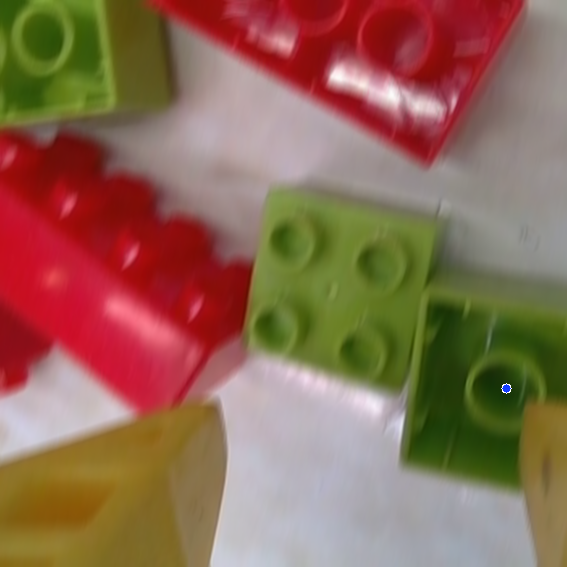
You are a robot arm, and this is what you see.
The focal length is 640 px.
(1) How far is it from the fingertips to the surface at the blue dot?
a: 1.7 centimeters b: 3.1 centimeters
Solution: b: 3.1 centimeters
